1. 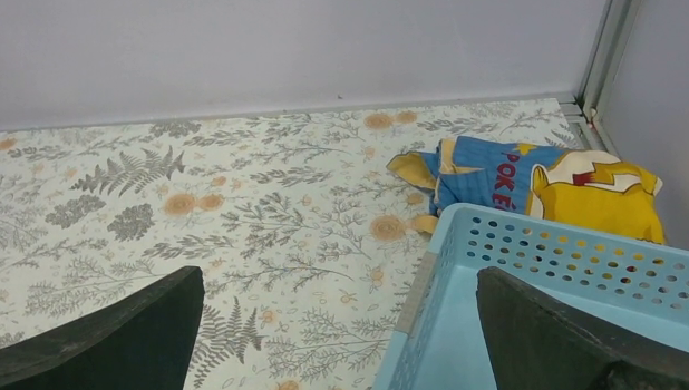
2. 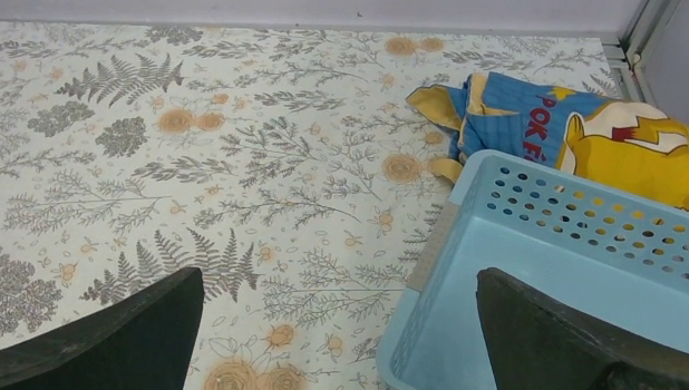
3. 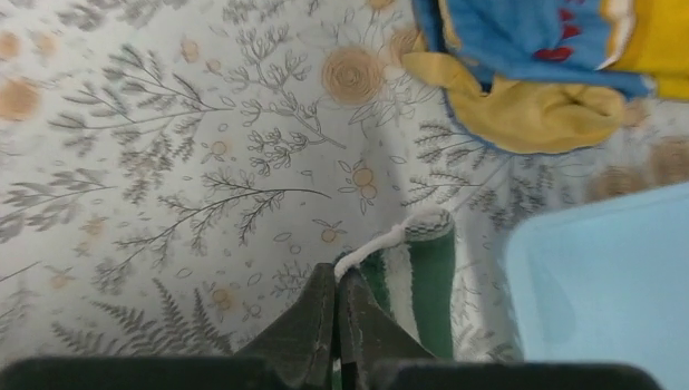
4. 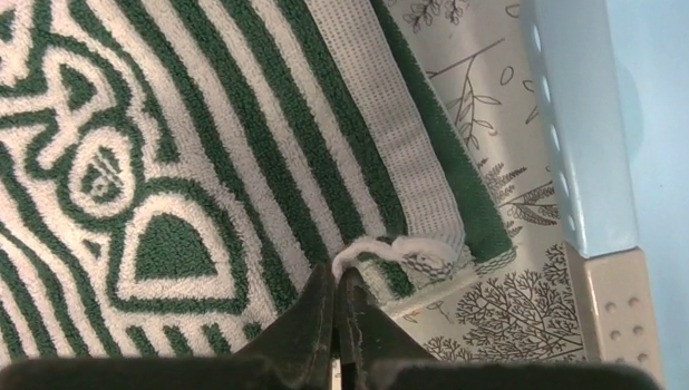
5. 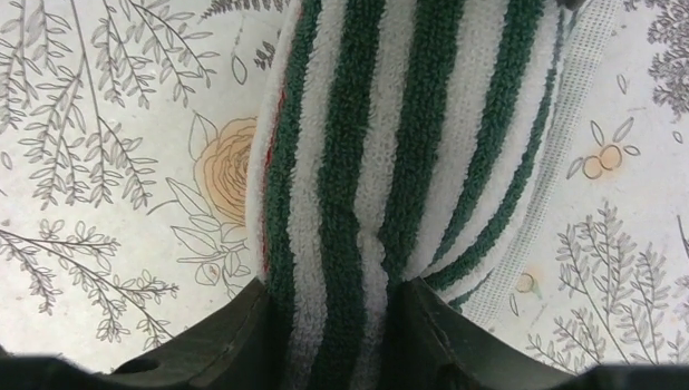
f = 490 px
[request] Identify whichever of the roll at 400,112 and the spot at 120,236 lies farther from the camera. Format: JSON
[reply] {"result": "spot at 120,236"}
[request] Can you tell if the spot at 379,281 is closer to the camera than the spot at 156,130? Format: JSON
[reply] {"result": true}
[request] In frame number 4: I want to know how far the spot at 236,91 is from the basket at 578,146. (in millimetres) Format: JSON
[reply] {"result_mm": 126}
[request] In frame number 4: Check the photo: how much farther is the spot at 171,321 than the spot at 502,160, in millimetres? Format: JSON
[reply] {"result_mm": 29}
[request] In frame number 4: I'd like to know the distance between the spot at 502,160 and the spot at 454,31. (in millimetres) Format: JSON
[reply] {"result_mm": 47}
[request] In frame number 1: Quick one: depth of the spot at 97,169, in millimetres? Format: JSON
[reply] {"result_mm": 669}
